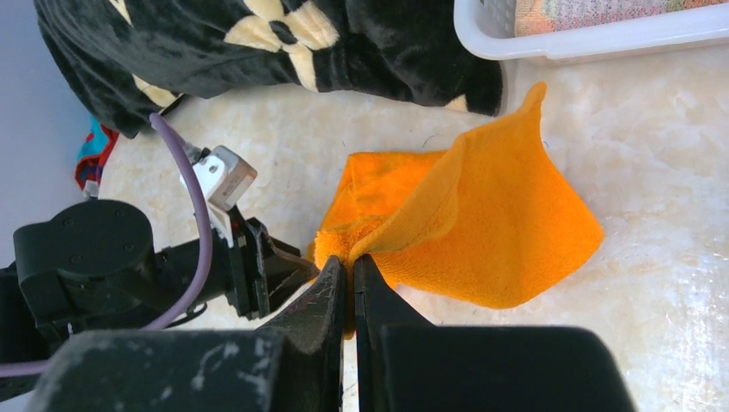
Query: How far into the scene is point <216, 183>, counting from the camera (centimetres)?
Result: 28.3 centimetres
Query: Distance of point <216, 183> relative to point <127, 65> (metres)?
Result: 0.326 metres
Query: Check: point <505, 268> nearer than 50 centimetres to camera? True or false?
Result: True
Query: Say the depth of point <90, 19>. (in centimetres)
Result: 42.0 centimetres
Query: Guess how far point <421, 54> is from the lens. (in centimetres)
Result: 31.9 centimetres
